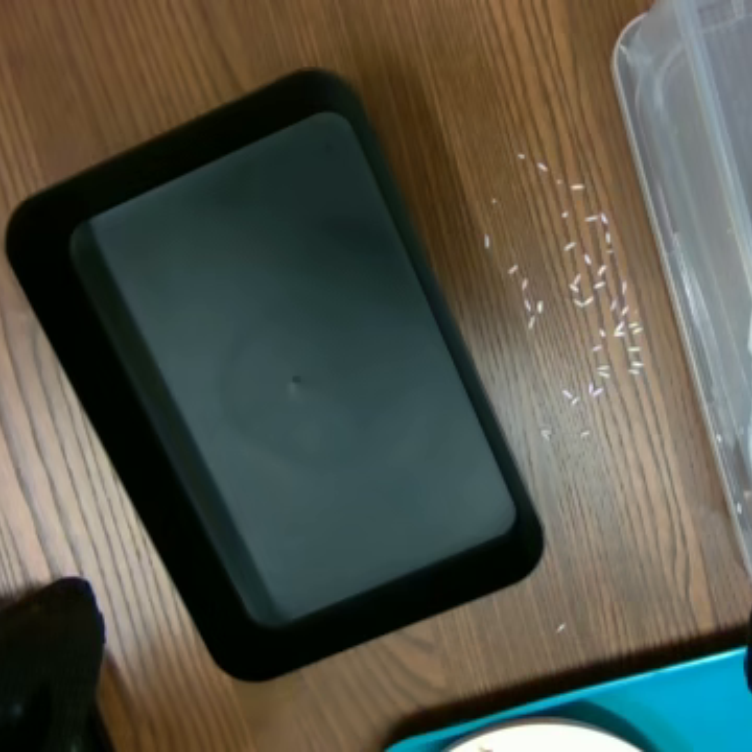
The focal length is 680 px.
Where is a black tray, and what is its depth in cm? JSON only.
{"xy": [224, 274], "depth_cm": 36.5}
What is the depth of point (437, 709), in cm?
40.4
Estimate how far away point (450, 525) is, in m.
0.384
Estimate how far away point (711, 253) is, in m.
0.355
